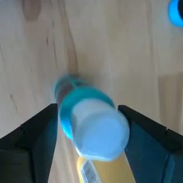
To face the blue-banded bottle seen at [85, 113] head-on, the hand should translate 0.4 centimeters to the left and 1.3 centimeters up.
